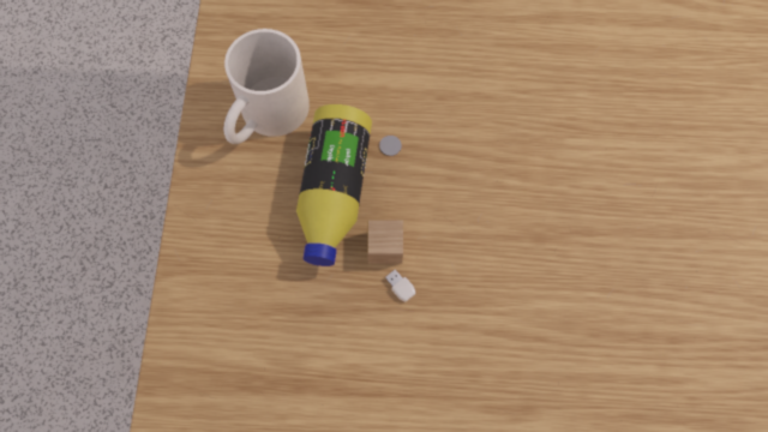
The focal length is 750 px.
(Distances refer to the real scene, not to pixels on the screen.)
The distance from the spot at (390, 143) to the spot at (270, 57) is 15 centimetres.
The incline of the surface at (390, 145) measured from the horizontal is 0 deg.
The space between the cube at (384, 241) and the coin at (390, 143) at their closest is 8 centimetres.
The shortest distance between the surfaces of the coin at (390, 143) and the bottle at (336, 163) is 2 centimetres.
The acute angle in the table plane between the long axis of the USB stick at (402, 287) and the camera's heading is 39 deg.
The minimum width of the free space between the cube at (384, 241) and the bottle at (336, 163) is 1 centimetre.
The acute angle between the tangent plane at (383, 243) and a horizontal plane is 0 deg.
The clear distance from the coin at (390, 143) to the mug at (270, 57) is 8 centimetres.
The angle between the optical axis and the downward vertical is 21 deg.
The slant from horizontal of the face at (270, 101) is 90 deg.
